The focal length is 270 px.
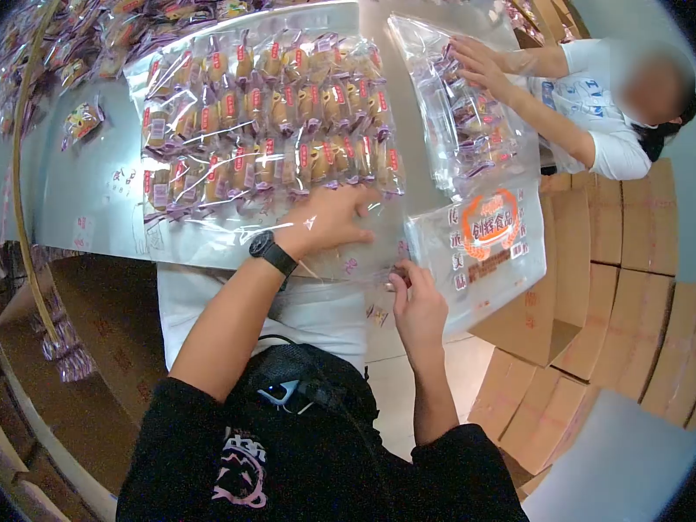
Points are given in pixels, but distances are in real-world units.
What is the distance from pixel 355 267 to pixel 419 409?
255 mm

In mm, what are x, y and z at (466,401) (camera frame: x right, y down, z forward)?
(810, 948, 1506)

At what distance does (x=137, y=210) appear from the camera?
283mm

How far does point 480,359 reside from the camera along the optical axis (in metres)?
1.440

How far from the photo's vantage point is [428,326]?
35.3 centimetres

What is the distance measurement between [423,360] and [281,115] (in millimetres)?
375

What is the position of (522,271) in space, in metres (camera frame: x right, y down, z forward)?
(0.402, 0.025, 0.519)

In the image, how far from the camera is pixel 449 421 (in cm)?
35.2

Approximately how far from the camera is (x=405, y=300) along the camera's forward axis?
390 millimetres

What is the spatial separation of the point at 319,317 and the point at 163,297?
31.1 centimetres

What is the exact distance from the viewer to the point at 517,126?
489 mm

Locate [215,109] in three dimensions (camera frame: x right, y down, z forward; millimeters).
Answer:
(-156, -182, 254)

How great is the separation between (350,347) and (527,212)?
1.609 ft

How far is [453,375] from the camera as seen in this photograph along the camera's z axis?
5.028ft

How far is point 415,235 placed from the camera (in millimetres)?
406

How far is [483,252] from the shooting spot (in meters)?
0.472

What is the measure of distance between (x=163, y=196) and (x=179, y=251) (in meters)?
0.094
